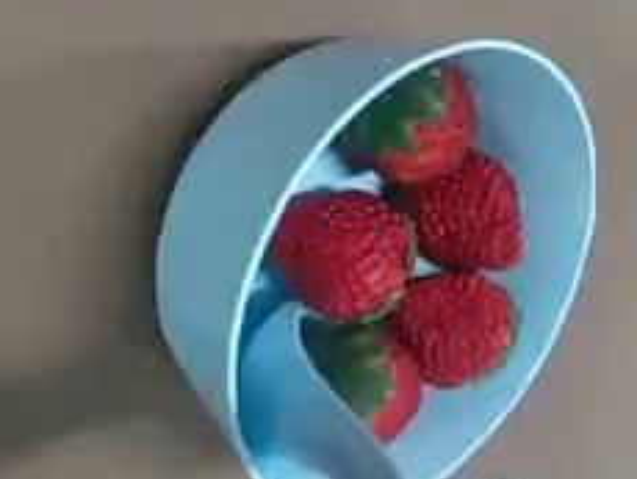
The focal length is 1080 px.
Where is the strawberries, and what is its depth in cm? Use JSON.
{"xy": [344, 256], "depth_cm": 24.8}
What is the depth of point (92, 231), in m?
0.23
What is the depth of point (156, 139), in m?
0.24
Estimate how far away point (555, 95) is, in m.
0.27
